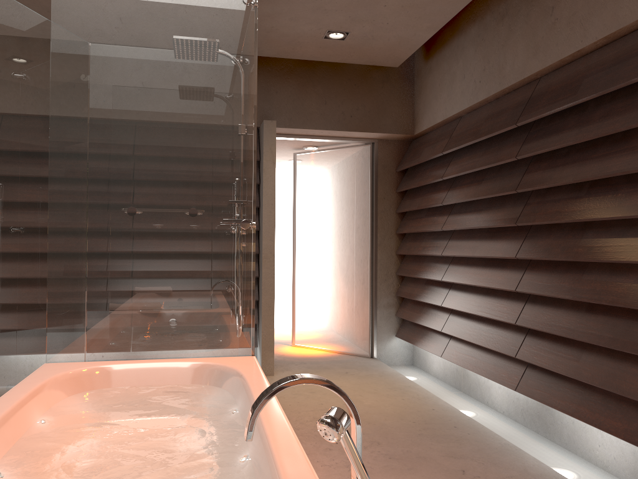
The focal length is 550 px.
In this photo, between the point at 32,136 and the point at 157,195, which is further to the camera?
the point at 32,136

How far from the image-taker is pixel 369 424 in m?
3.15

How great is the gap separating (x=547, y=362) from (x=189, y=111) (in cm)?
219

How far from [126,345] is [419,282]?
111 inches

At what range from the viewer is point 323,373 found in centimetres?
442

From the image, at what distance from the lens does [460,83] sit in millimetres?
4005

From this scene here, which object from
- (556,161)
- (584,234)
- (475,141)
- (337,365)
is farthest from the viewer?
(337,365)

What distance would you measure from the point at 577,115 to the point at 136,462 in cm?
252

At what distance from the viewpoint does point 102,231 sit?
2438 mm

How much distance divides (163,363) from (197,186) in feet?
2.63

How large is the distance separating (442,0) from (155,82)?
1.85 m

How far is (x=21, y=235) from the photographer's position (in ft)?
9.00

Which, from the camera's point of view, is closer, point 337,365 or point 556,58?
point 556,58

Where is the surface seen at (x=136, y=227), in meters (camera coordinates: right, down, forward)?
(-0.82, -0.05, 2.47)

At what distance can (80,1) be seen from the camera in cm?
243

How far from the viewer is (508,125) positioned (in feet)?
10.7

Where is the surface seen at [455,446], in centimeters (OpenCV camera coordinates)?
(69, 105, 280)

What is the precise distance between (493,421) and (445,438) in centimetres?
66

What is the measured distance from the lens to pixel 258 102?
180 inches

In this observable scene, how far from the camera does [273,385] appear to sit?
1.04 meters

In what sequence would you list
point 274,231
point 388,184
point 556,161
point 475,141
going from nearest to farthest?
point 556,161 → point 475,141 → point 274,231 → point 388,184

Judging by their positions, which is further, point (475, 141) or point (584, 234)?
point (475, 141)

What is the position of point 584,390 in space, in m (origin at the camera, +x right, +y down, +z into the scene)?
(1.29, 0.73, 2.68)
